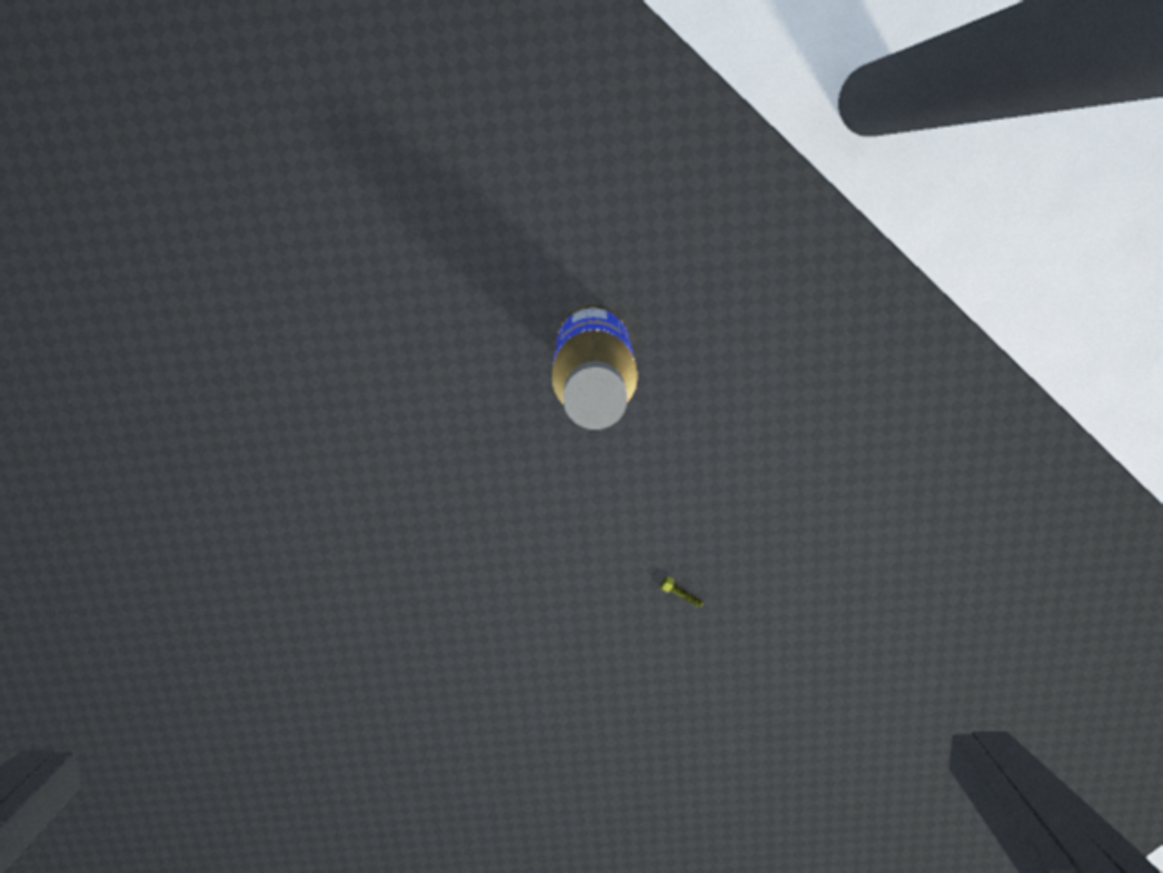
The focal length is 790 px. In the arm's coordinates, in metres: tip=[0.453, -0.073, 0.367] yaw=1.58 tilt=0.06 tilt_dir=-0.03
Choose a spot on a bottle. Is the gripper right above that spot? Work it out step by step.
Bottle: at (593, 366)
Spot straight below the gripper: (572, 283)
Gap right in the image: about 0.011 m
Gap up in the image: about -0.021 m
Image right, in the arm's axes = (cos(yaw), sin(yaw)) = (cos(1.58), sin(1.58)) = (-0.009, 1.000)
Image up, in the arm's axes = (-sin(yaw), cos(yaw)) = (-1.000, -0.009)
Move = gap right * image right + gap up * image up = 0.011 * (-0.009, 1.000) + (-0.021) * (-1.000, -0.009) = (0.021, 0.011) m
New position = tip + move = (0.453, -0.073) + (0.021, 0.011) = (0.474, -0.062) m
Length of the move = sqrt(0.021^2 + 0.011^2) = 0.024 m
Lined up (within 0.02 m)? 0.024 >= 0.02, so no
